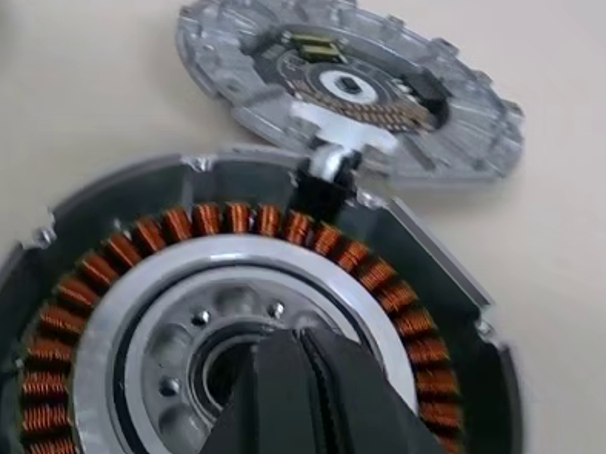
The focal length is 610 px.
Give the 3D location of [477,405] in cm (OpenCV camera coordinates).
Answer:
(3.2, 3.3, 11.4)

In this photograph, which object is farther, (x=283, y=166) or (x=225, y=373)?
(x=283, y=166)

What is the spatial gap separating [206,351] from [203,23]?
0.297 ft

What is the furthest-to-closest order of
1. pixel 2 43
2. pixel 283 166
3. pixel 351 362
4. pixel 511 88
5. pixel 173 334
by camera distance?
pixel 511 88, pixel 2 43, pixel 283 166, pixel 173 334, pixel 351 362

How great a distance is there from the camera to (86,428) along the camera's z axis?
93 millimetres

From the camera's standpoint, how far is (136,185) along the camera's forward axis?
119 mm

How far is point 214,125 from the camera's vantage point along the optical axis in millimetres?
165

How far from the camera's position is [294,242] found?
126 millimetres

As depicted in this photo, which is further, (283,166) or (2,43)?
(2,43)

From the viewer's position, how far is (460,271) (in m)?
0.122

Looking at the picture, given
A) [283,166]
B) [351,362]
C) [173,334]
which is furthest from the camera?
[283,166]

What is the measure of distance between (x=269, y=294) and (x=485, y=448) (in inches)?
1.85

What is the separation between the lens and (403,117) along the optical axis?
0.542 feet

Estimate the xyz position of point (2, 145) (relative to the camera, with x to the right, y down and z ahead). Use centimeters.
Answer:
(-7.4, -2.0, 14.4)

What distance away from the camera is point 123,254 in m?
0.114

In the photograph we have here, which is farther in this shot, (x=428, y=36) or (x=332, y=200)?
(x=428, y=36)

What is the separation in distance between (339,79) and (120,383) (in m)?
0.105

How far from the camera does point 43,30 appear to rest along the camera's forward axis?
0.169m

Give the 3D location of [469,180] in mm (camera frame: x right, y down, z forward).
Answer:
(38, -10, 146)

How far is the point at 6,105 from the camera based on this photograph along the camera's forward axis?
5.97 inches

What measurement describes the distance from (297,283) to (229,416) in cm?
4.8

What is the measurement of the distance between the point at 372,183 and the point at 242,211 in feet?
0.091

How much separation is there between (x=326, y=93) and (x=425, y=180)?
40 millimetres
